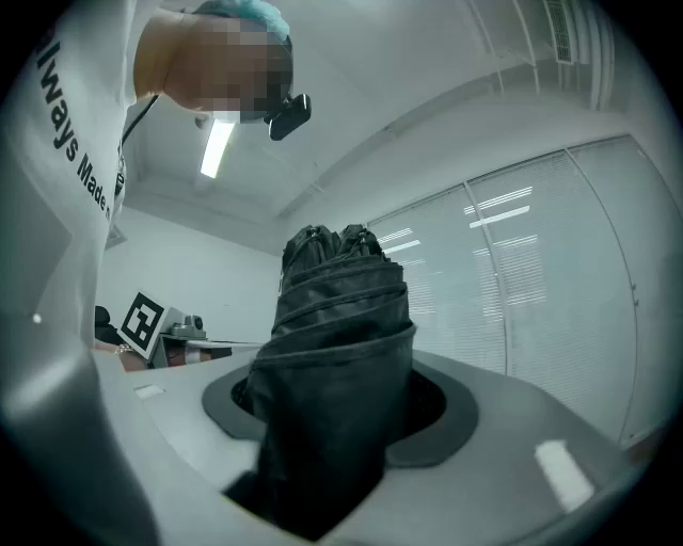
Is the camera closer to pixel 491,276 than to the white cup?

I can't answer that: there isn't a white cup in the photo.

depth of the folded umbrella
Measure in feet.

0.2ft from the camera.

